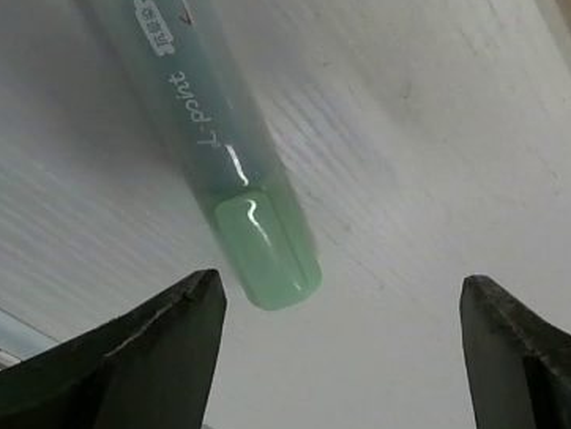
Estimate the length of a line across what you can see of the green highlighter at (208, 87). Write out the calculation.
Real span ≈ 2.3 cm
Edge pixels: (152, 113), (240, 73)
Span in the image = √((240 − 152)² + (113 − 73)²) = 97 px
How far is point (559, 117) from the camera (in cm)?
18.3
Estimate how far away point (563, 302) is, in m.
0.233
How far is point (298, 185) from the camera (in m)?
0.179
